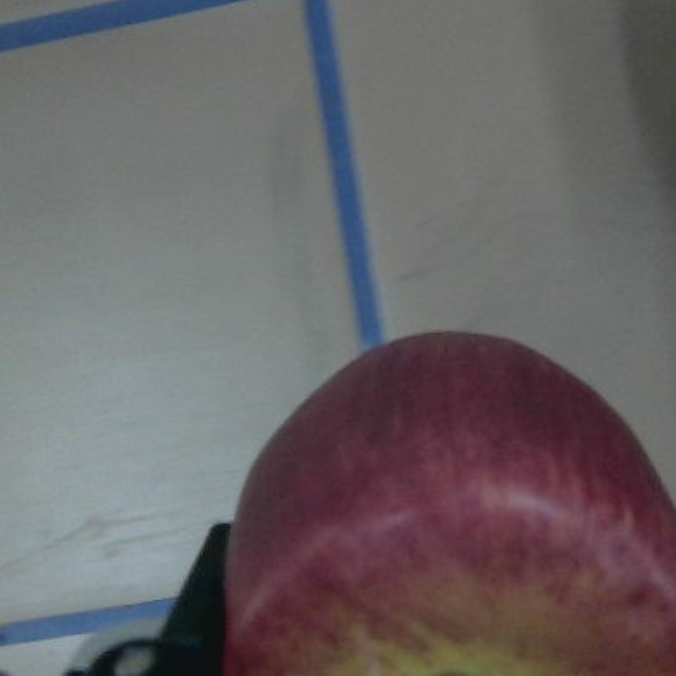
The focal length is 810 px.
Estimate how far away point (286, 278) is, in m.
0.31
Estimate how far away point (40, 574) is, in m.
0.34
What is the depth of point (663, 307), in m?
0.31
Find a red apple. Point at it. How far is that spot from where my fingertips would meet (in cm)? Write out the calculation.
Where the fingertips would meet: at (449, 550), depth ≈ 16.0 cm
Red apple: at (458, 515), depth ≈ 11.5 cm
Ahead = object depth - fingertip depth = 11.5 - 16.0 = -4.5 cm
Right of the fingertips ≈ -0.2 cm
Down from the fingertips ≈ -2.1 cm
Total distance = sqrt(ahead^2 + right^2 + down^2) = sqrt((-4.5)^2 + (-0.2)^2 + (-2.1)^2) = 5.0 cm
